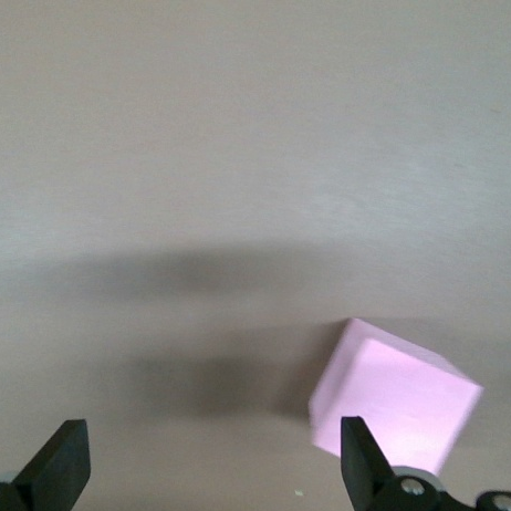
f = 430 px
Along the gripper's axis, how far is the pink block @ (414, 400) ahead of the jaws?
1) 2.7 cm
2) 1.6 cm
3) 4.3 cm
3)
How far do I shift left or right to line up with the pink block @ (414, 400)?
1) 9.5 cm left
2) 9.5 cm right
2)
